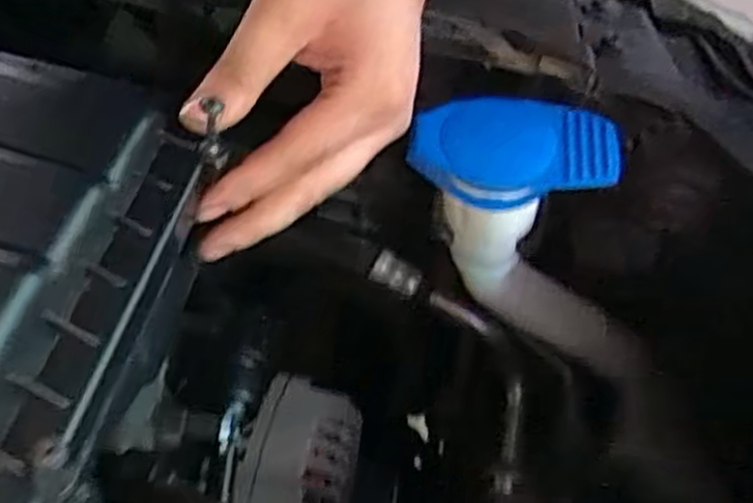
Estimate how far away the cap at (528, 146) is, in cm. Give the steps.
Edge pixels: (407, 152), (623, 152)
True span ~ 10.9 cm
Span in the image = 623 - 407 = 216 px
Focal length ~ 810 px
Depth = focal length * true span / span in the image = 810 * 10.9 / 216 = 40.9 cm
